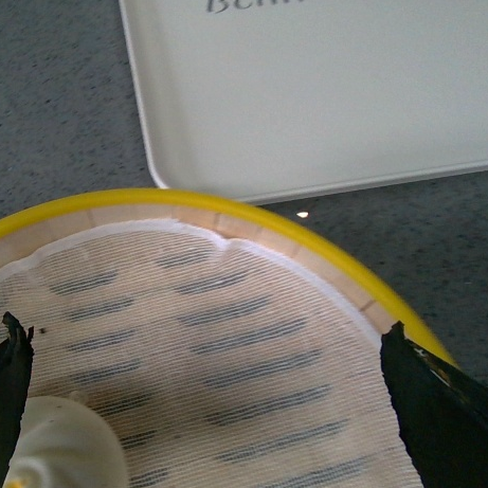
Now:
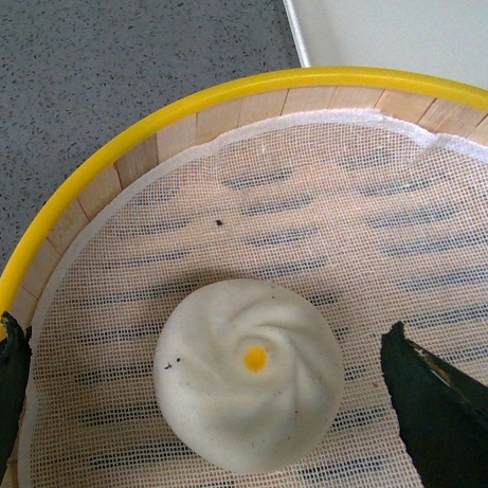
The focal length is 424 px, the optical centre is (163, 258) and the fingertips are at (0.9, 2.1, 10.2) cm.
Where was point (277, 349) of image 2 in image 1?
[36, 480]
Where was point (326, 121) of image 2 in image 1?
[136, 229]
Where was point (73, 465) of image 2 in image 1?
out of view
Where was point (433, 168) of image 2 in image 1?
[238, 266]
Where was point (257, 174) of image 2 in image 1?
[82, 279]
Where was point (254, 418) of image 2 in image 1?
out of view
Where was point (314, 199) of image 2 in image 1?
[134, 301]
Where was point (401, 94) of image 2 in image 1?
[189, 209]
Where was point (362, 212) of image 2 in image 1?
[176, 311]
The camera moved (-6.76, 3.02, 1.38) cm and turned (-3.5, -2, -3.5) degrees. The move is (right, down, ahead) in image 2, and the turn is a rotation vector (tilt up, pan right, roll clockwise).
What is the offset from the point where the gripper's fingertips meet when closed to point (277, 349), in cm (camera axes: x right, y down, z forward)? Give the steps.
Match in image 1: (36, 480)
Lens distortion: small
Corrected for the turn = (36, 480) rotated by (3.5, 2, 3.5) degrees = (43, 439)
Shift in x = 43 - 277 = -234 px
Pixels from centre = 43 - 163 = -120 px
Depth = (focal length · move right - pixels from centre · move ahead) / shift = (424 · (-6.76) - (-120) · 1.38) / (-234) = (-2866.24 - (-165.6)) / (-234) = -2700.64 / (-234) = 11.5 cm
Right of the camera = (x - centre x) · depth / focal length = (277 - 163) · 11.5 / 424 = 3.1 cm
Down from the camera = (y - centre y) · depth / focal length = (349 - 258) · 11.5 / 424 = 2.5 cm
Offset = (right, down, depth) - fingertips = (3.1, 2.5, 11.5) - (0.9, 2.1, 10.2) = (2.2, 0.4, 1.3) cm
Would closing now pinch that exact spot? maybe
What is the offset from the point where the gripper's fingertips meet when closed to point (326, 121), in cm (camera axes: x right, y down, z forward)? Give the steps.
Match in image 1: (136, 229)
Lens distortion: small
Corrected for the turn = (136, 229) rotated by (3.5, 2, 3.5) degrees = (153, 202)
Shift in x = 153 - 326 = -173 px
Pixels from centre = 153 - 163 = -10 px
Depth = (focal length · move right - pixels from centre · move ahead) / shift = (424 · (-6.76) - (-10) · 1.38) / (-173) = (-2866.24 - (-13.8)) / (-173) = -2852.44 / (-173) = 16.5 cm
Right of the camera = (x - centre x) · depth / focal length = (326 - 163) · 16.5 / 424 = 6.3 cm
Down from the camera = (y - centre y) · depth / focal length = (121 - 258) · 16.5 / 424 = -5.3 cm
Offset = (right, down, depth) - fingertips = (6.3, -5.3, 16.5) - (0.9, 2.1, 10.2) = (5.4, -7.4, 6.3) cm
Would closing now pinch that exact spot? no
